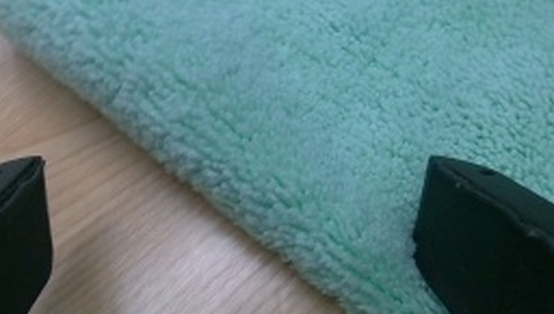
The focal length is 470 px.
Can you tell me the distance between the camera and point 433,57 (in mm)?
122

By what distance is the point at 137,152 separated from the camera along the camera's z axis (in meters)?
0.118

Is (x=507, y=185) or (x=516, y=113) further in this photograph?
(x=516, y=113)

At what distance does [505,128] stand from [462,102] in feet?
0.035

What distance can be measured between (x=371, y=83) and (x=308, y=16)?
0.90 inches

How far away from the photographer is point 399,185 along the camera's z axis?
103mm

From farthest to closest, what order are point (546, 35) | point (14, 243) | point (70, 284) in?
point (546, 35) → point (70, 284) → point (14, 243)

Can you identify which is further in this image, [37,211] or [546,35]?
[546,35]

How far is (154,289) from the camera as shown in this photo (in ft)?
0.333

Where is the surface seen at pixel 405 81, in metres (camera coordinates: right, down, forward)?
(0.029, -0.017, 0.117)

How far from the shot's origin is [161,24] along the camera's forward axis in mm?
109

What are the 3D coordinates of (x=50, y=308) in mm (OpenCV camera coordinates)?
(-51, 34, 97)

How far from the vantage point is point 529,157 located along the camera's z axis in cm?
11.1

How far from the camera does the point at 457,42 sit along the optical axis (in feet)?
0.412

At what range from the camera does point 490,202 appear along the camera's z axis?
80mm

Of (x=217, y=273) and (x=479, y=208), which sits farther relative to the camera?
(x=217, y=273)

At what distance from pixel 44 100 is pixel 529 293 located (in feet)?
0.389

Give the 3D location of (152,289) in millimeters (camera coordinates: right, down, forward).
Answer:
(-28, 30, 101)

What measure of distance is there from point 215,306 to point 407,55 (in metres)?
0.075

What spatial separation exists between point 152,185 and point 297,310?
0.046m

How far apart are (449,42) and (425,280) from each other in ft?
0.204

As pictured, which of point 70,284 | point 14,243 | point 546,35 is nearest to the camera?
point 14,243

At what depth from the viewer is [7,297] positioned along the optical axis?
68 mm
